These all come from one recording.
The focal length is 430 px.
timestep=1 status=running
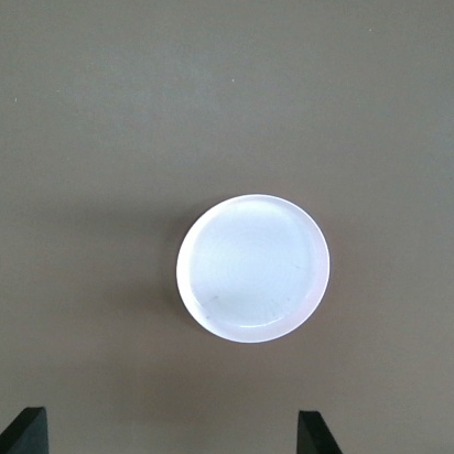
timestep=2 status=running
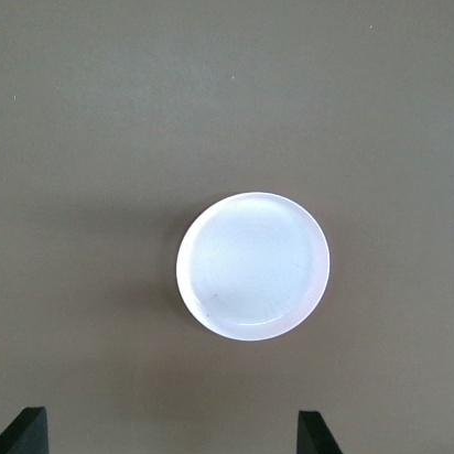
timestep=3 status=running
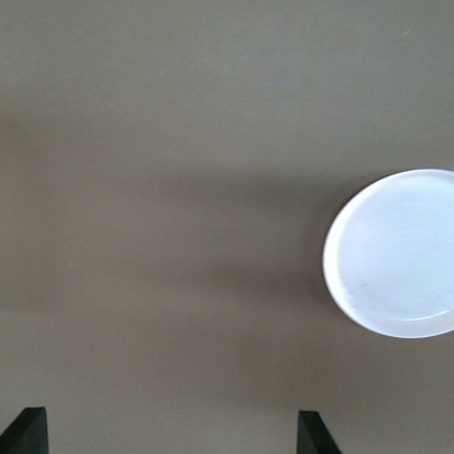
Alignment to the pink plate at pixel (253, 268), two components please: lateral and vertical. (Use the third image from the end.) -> 0.075 m to the right and 0.013 m up in the gripper frame.
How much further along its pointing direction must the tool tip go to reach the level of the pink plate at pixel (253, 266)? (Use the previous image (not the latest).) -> Roughly 0.367 m.
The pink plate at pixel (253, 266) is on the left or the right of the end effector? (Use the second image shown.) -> Should be right.
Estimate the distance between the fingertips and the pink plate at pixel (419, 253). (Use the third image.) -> I estimate 0.387 m.
